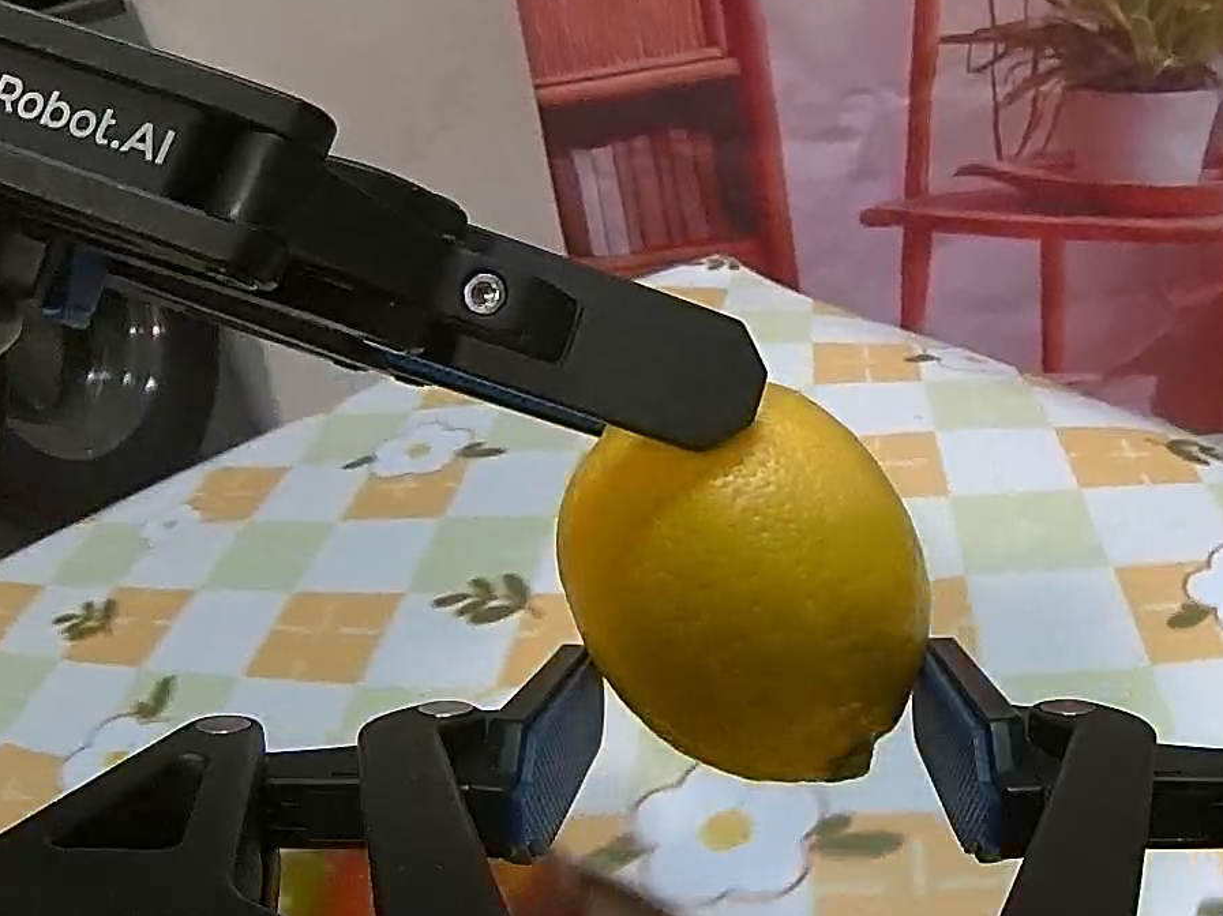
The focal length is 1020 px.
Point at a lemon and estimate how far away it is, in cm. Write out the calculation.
Position in the image: (747, 590)
Edge pixels: (586, 643), (921, 550)
Span in pixels = √((921 - 586)² + (643 - 550)²) = 348 px
True span ≈ 4.5 cm
Depth = focal length · true span / span in pixels = 1020 · 4.5 / 348 = 13.2 cm
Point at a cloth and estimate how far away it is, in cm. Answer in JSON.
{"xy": [353, 566], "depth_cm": 41.6}
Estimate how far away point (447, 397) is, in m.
0.555
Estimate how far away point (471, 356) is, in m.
0.123
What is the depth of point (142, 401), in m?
1.128
